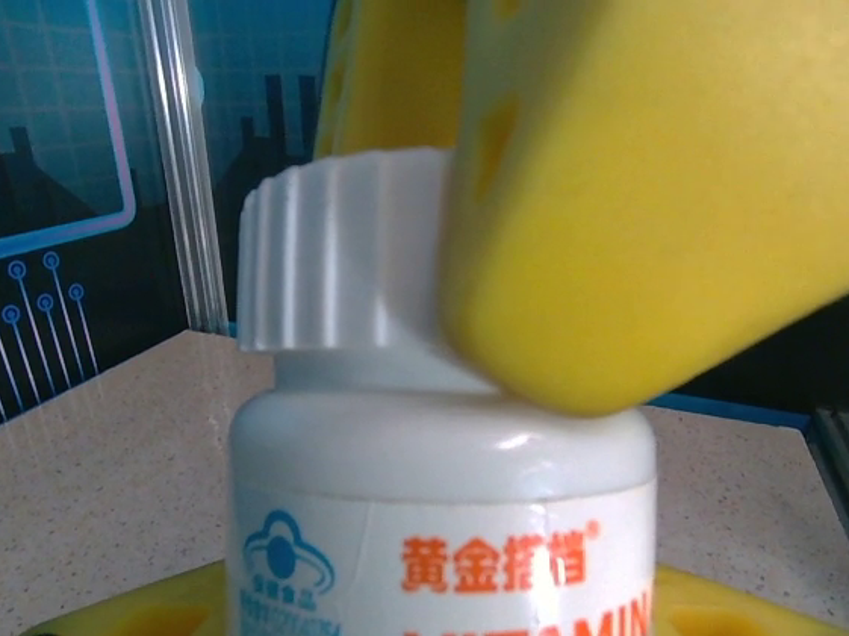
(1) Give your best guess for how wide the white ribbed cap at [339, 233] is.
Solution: 0.015 meters.
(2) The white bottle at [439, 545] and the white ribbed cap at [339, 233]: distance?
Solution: 0.026 meters.
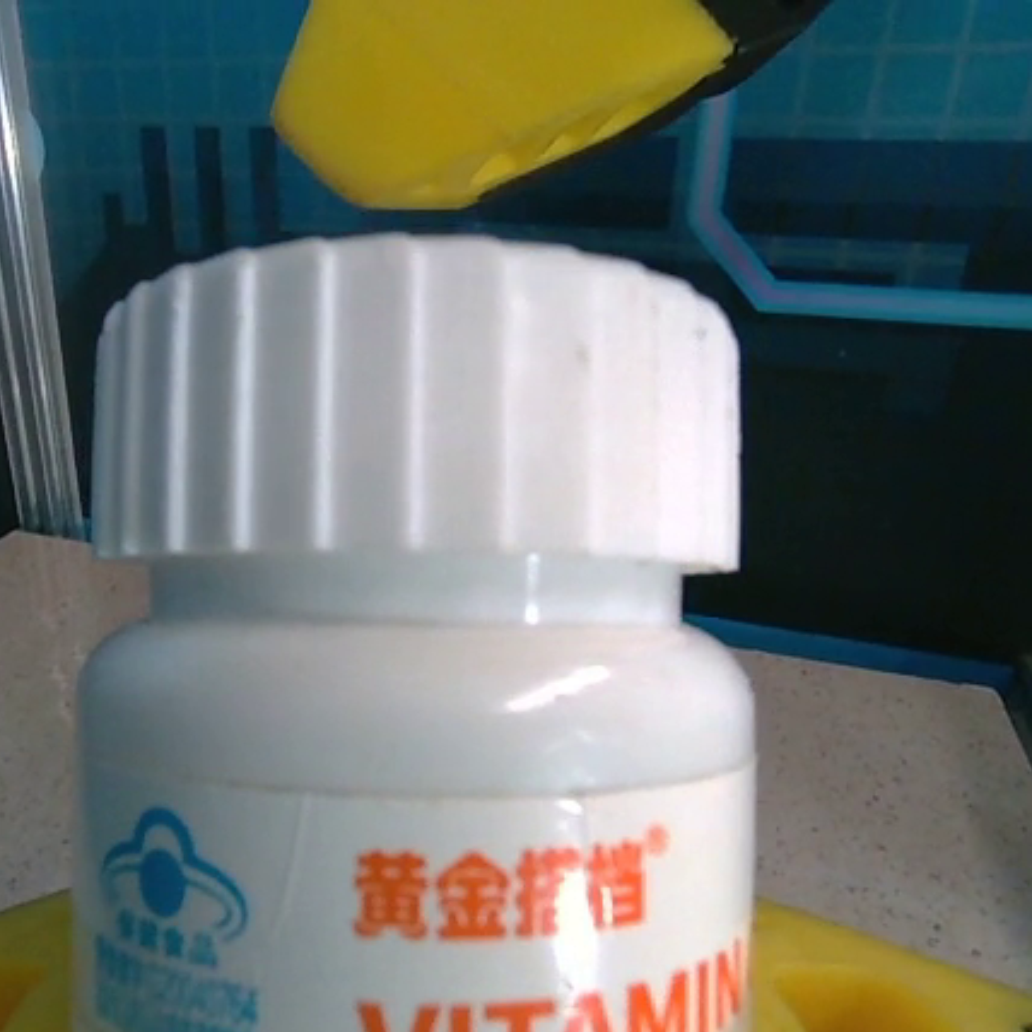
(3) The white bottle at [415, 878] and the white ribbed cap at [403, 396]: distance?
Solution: 0.024 meters.
